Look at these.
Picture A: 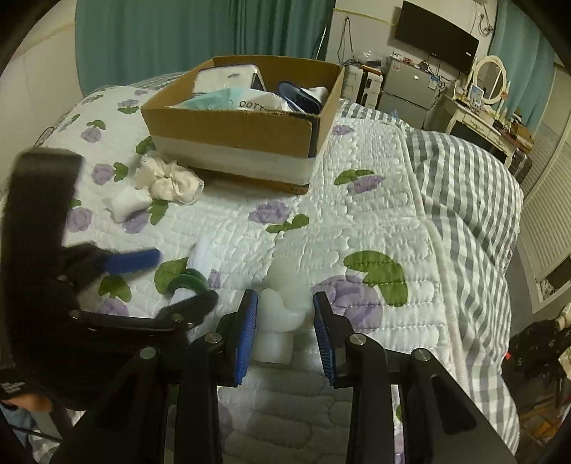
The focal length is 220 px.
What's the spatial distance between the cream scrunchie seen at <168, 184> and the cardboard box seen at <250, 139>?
approximately 0.112 m
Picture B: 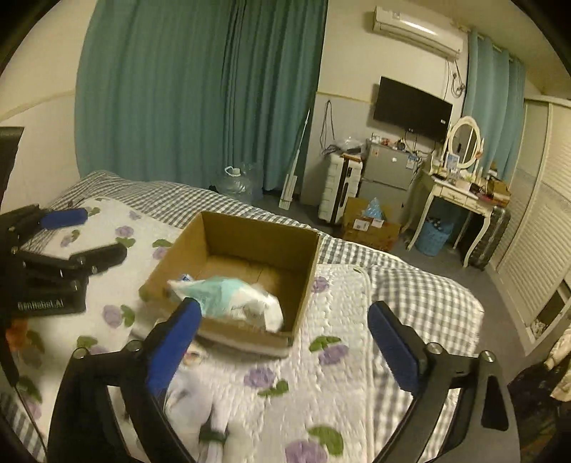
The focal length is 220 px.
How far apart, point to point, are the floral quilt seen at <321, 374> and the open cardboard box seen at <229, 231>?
approximately 0.287 m
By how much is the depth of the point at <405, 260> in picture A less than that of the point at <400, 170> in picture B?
1.390 m
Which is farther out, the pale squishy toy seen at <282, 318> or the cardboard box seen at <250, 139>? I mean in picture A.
the cardboard box
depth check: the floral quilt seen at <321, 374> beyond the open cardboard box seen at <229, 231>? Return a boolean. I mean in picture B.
false
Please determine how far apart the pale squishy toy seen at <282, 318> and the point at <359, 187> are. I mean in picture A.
approximately 0.180 m
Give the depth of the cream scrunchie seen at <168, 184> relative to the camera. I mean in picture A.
approximately 0.227 m
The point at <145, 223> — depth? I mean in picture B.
approximately 0.463 m
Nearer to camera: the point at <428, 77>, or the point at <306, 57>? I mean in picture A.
the point at <428, 77>
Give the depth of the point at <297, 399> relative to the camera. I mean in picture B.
approximately 0.230 m
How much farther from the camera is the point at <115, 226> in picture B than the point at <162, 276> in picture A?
0.224 m
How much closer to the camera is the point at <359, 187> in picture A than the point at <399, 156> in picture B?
1.235 m
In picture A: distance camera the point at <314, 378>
approximately 0.101 m
